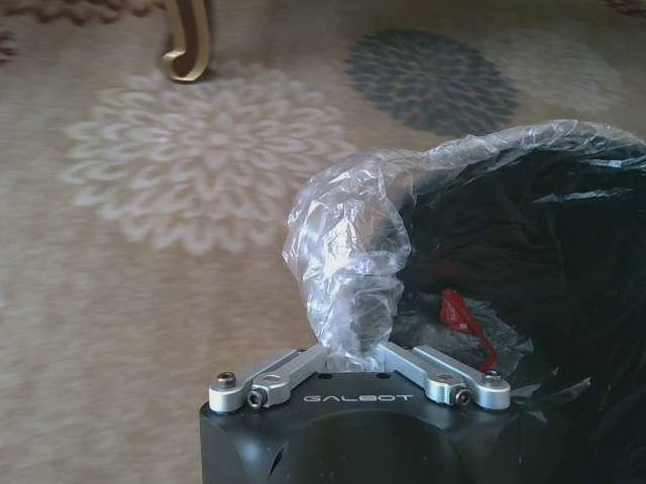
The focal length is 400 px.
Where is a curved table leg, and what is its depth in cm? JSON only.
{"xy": [187, 57], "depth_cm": 66.8}
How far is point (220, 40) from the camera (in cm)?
79.1
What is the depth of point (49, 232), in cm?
50.6
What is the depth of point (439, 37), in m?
0.92
